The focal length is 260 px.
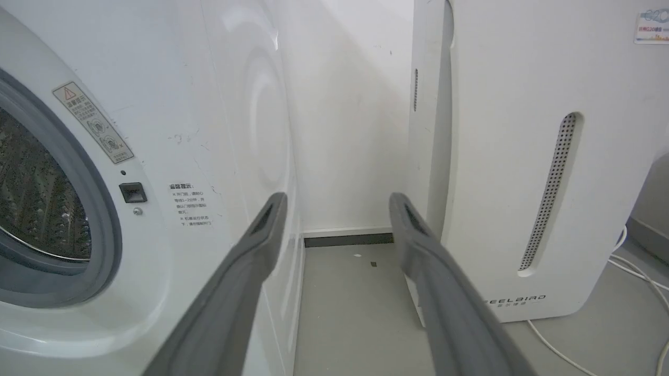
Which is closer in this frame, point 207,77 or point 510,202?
point 207,77

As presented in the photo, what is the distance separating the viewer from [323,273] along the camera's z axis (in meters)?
0.80

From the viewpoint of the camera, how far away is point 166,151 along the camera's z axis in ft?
0.74

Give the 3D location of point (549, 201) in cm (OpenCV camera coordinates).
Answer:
(37.8, 2.4, 44.4)

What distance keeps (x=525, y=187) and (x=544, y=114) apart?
0.12 m

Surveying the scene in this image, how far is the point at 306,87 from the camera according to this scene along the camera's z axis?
69.1cm

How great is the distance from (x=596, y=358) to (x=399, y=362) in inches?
16.54

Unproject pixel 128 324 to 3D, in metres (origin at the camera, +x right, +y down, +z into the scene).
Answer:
(-0.288, 0.192, 0.352)

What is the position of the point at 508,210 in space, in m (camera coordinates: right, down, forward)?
(0.303, 0.040, 0.443)

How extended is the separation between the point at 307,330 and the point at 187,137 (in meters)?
0.57

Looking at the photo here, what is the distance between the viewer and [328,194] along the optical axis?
824 mm

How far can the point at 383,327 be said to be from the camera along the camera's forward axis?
62.9 cm

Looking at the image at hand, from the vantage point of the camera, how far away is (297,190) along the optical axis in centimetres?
78.4

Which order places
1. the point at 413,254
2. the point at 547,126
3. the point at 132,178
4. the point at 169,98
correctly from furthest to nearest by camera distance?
the point at 547,126 > the point at 132,178 > the point at 169,98 > the point at 413,254

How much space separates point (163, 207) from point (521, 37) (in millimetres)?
478

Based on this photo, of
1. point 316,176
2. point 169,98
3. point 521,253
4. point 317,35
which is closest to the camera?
point 169,98

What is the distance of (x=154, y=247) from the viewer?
29.7cm

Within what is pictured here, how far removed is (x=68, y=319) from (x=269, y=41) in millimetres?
566

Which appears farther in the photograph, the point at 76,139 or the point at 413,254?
the point at 76,139

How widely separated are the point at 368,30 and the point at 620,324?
3.083 ft

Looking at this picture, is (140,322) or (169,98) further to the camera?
(140,322)

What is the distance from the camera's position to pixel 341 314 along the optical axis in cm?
66.5

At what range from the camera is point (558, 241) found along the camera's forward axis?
480 mm
